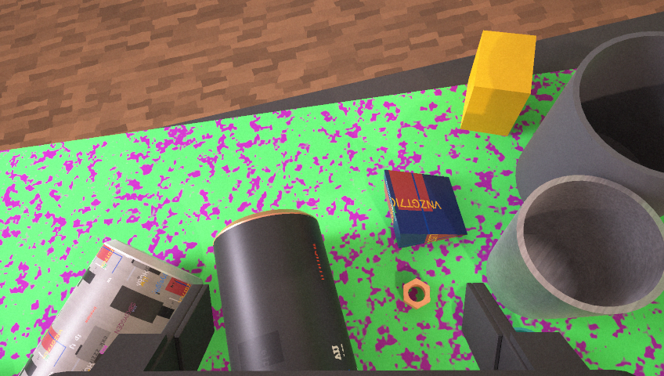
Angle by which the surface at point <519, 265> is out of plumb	2 deg
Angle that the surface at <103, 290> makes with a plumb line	88 deg
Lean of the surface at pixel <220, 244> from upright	47 deg
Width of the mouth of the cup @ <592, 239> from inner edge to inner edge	58 millimetres
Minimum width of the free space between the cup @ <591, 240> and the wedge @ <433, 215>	18 millimetres
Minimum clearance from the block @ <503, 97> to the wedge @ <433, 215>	41 millimetres
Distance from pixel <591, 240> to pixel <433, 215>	88 millimetres
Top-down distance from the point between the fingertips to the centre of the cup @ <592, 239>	116 millimetres
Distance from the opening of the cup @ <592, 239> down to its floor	74 millimetres
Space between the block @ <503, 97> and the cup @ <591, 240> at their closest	71 millimetres
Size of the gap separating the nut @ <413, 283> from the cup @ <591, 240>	37 millimetres
